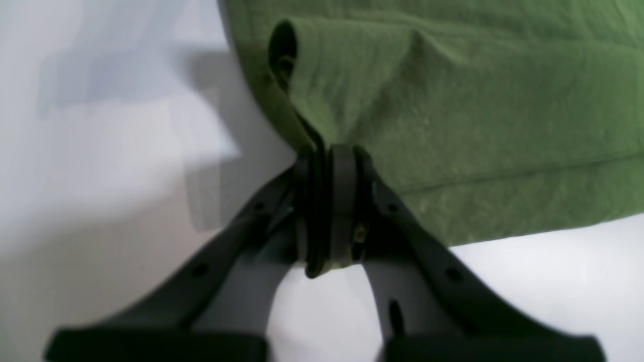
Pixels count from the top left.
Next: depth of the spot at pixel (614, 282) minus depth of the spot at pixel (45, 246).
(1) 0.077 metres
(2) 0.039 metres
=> (2) 0.039 metres
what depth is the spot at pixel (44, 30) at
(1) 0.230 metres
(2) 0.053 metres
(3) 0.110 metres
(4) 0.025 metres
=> (3) 0.110 metres
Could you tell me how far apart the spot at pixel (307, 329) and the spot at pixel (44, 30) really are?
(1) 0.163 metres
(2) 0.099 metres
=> (1) 0.163 metres
